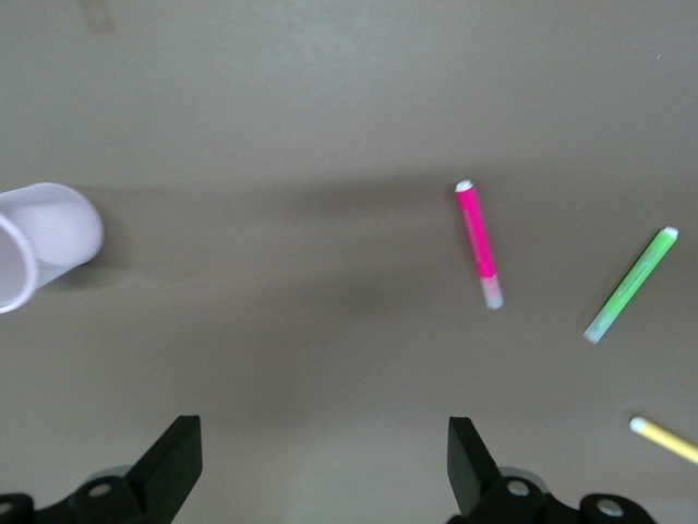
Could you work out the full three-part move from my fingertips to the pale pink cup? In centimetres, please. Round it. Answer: 23cm left, 7cm up, 17cm forward
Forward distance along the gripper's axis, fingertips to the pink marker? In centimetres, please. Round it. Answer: 24cm
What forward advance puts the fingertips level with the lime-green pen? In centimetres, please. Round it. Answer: 26cm
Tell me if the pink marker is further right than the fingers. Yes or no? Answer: yes
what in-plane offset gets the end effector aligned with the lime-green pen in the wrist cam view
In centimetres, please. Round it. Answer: 29cm right, 2cm up
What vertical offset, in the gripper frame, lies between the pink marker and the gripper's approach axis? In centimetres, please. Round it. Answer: 6cm up
